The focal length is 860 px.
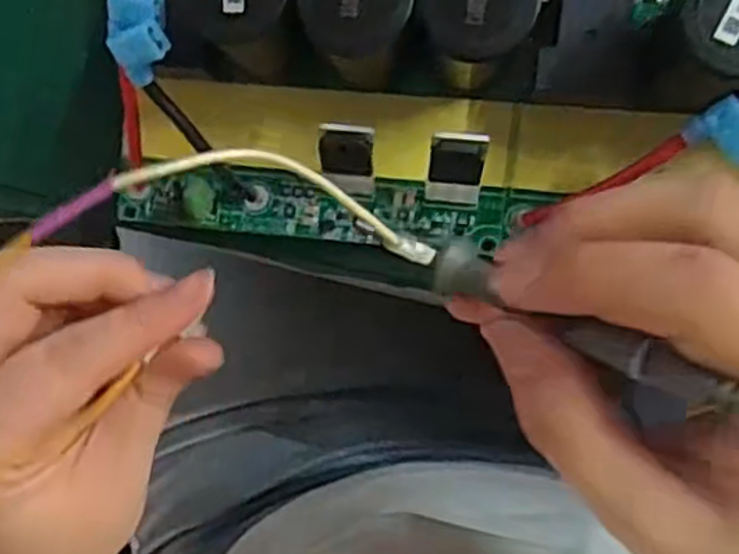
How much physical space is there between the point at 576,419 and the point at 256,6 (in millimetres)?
128

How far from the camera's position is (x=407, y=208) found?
10.60 inches

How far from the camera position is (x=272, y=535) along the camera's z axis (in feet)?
1.39

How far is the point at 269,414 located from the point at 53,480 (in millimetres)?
230

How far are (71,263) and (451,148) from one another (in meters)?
0.11

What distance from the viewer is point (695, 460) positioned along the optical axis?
8.08 inches

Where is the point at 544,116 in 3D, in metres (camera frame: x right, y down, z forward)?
(0.052, -0.048, 0.265)

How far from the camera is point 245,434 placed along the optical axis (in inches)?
18.24

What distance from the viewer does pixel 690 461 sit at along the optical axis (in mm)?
206

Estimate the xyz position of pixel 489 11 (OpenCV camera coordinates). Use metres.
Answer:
(0.028, -0.065, 0.215)

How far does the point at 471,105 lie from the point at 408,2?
0.188 feet

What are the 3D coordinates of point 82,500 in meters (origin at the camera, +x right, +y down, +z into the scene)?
(-0.086, 0.067, 0.250)

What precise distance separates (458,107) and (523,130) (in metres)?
0.02

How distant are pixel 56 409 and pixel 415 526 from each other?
0.547 ft

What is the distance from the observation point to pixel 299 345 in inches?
18.31

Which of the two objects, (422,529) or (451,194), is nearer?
(451,194)

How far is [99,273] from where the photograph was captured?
231 millimetres

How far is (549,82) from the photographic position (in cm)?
24.7

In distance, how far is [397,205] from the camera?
26.9 centimetres
